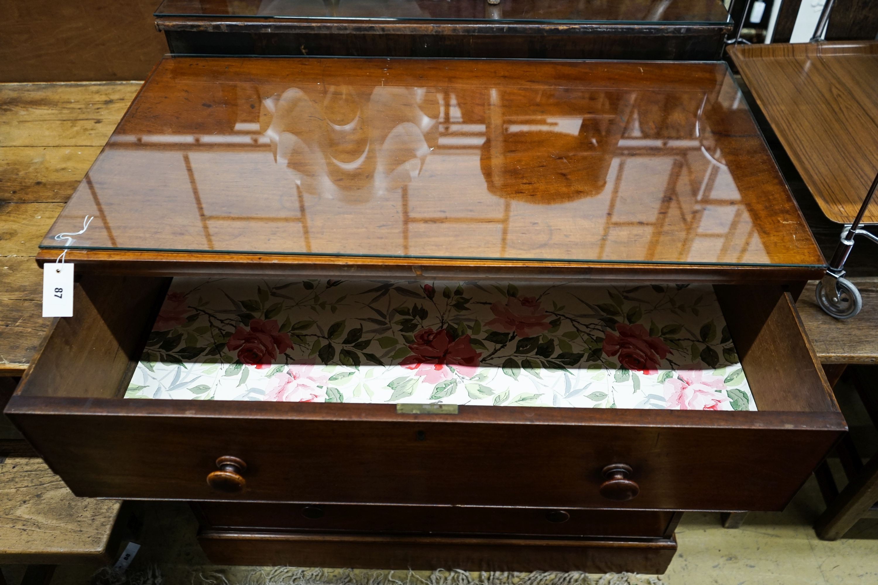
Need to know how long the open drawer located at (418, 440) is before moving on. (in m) approx. 1.019m
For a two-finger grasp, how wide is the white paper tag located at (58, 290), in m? approx. 0.036m
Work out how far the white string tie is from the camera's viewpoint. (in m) approx. 1.165m
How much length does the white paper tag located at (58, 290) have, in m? approx. 0.065m
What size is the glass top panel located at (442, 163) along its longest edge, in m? approx. 0.893m
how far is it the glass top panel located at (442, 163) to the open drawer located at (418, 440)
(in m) approx. 0.374m
